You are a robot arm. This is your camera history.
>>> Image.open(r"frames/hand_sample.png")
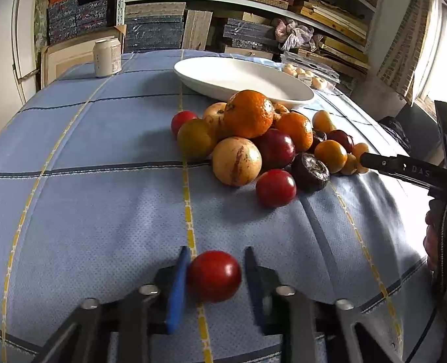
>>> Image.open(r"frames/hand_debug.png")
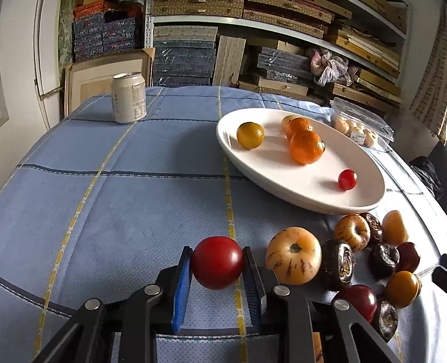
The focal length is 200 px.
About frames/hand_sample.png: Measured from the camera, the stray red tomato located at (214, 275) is 95 mm away.
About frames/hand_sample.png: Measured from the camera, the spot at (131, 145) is 194 mm away.
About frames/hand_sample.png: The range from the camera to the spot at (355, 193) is 202 mm.
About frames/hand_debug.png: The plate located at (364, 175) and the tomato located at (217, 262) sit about 279 mm from each other.
